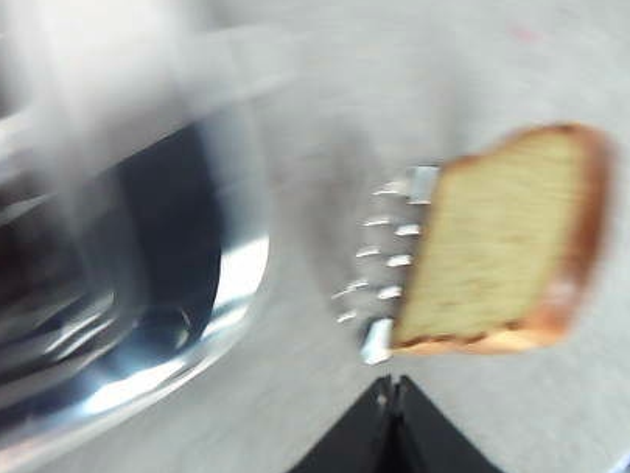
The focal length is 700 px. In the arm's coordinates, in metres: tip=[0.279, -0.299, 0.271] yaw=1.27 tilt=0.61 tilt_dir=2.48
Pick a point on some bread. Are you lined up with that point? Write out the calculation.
Bread: pixel (542, 243)
Spot straight below the gripper: (278, 406)
Offset right in the image ≈ 0.097 m
Offset up in the image ≈ 0.066 m
Image right, in the arm's axes = (cos(yaw), sin(yaw)) = (cos(1.27), sin(1.27)) = (0.296, 0.955)
Image up, in the arm's axes = (-sin(yaw), cos(yaw)) = (-0.955, 0.296)
Move = offset right × image right + offset up × image up = 0.097 × (0.296, 0.955) + 0.066 × (-0.955, 0.296) = (-0.034, 0.112) m
New position = tip + move = (0.279, -0.299) + (-0.034, 0.112) = (0.245, -0.187) m
Distance to move = √((-0.034)² + 0.112²) = 0.117 m
Lined up (within 0.02 m)? 0.117 ≥ 0.02, so no
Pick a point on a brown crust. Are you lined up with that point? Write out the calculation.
Brown crust: pixel (545, 324)
Spot straight below the gripper: (278, 406)
Offset right in the image ≈ 0.095 m
Offset up in the image ≈ 0.032 m
Image right, in the arm's axes = (cos(yaw), sin(yaw)) = (cos(1.27), sin(1.27)) = (0.296, 0.955)
Image up, in the arm's axes = (-sin(yaw), cos(yaw)) = (-0.955, 0.296)
Move = offset right × image right + offset up × image up = 0.095 × (0.296, 0.955) + 0.032 × (-0.955, 0.296) = (-0.002, 0.100) m
New position = tip + move = (0.279, -0.299) + (-0.002, 0.100) = (0.277, -0.199) m
Distance to move = √((-0.002)² + 0.100²) = 0.100 m
Lined up (within 0.02 m)? 0.100 ≥ 0.02, so no
